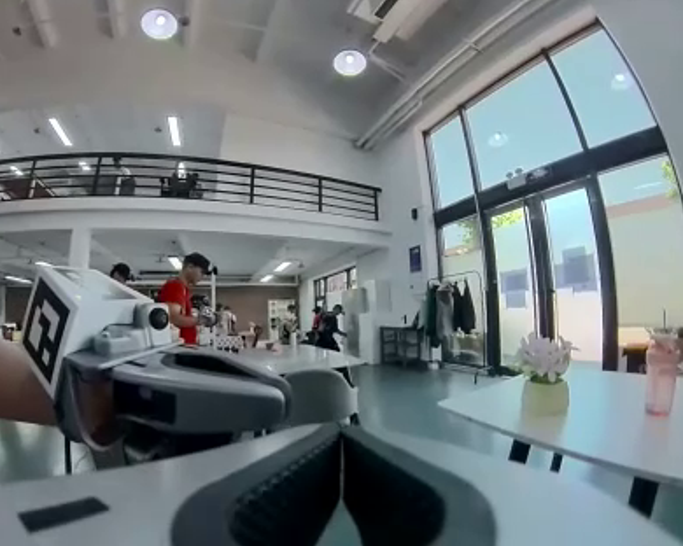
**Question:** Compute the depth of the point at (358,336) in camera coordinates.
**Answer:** About 5318 mm.

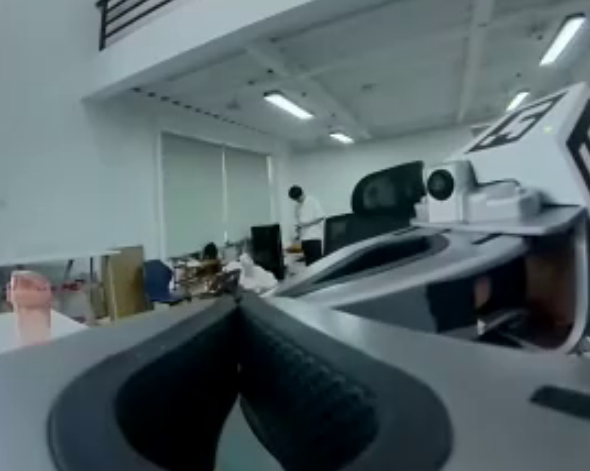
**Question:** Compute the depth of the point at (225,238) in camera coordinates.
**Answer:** About 5309 mm.

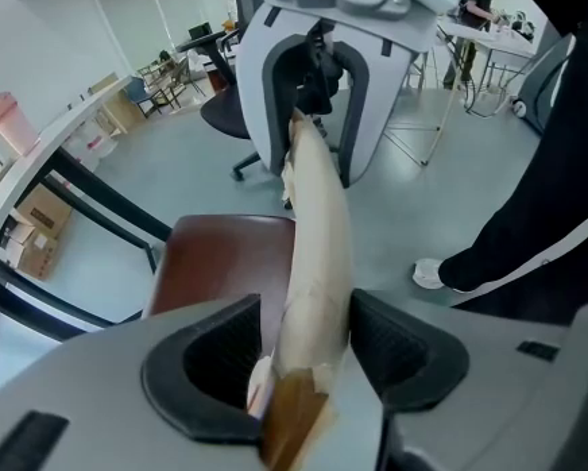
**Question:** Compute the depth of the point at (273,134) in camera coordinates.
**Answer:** About 117 mm.

